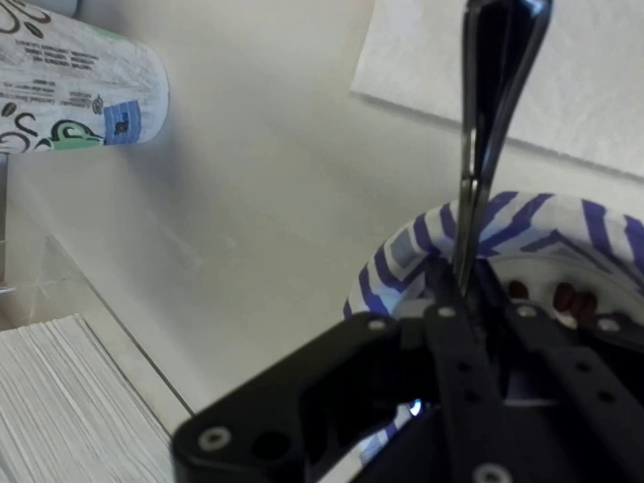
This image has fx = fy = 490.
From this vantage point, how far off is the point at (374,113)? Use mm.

212 millimetres

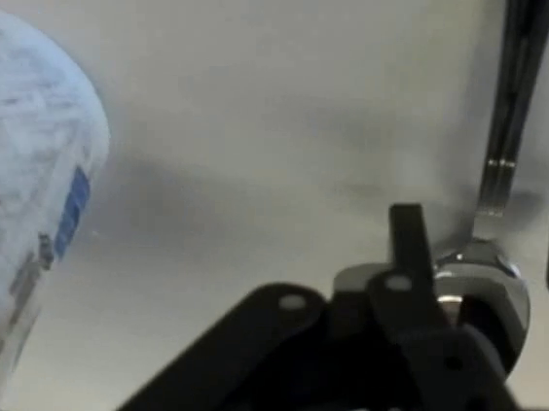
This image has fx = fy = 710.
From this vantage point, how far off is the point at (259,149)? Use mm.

176 millimetres

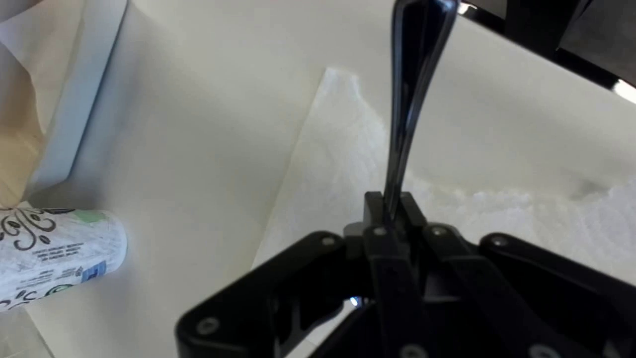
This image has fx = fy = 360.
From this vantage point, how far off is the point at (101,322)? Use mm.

353 millimetres

